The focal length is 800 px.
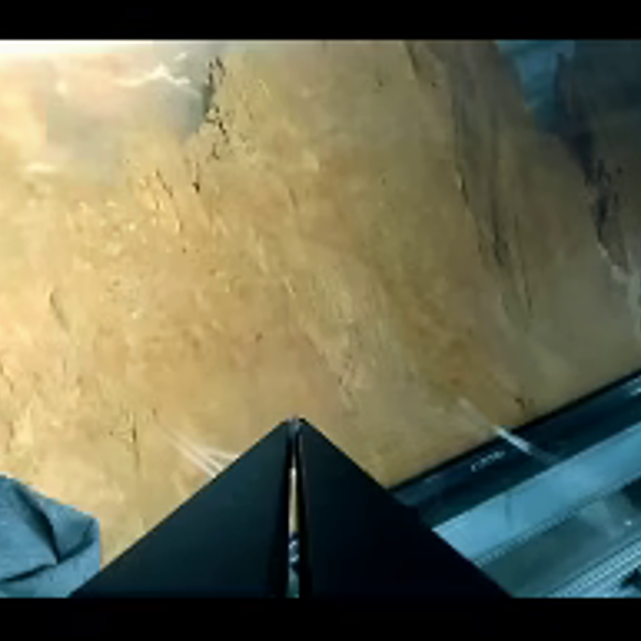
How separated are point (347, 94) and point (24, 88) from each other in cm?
17.0

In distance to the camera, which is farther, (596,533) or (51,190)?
(596,533)

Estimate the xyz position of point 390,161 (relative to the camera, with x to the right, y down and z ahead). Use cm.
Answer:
(4.0, -9.1, 46.0)

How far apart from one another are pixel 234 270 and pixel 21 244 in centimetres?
10.9

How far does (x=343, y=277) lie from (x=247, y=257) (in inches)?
2.43

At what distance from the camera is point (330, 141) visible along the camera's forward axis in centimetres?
43.9

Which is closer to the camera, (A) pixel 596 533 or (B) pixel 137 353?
(B) pixel 137 353

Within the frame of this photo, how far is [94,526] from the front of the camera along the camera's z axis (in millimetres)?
401

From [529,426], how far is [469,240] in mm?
138

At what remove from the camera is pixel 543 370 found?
54.5 centimetres

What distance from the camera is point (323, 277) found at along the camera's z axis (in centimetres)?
45.1

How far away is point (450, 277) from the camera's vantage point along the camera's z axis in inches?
19.49

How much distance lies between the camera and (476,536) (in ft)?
1.72

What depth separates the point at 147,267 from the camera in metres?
0.40

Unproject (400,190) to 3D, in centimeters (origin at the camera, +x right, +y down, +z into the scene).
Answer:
(4.6, -7.5, 46.7)

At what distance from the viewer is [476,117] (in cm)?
48.5

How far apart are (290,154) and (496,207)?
14.8 cm

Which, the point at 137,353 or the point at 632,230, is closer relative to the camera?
the point at 137,353

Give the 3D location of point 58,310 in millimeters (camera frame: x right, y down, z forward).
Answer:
(-127, -5, 381)

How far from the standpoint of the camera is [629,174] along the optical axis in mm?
556

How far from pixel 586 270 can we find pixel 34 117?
0.37m
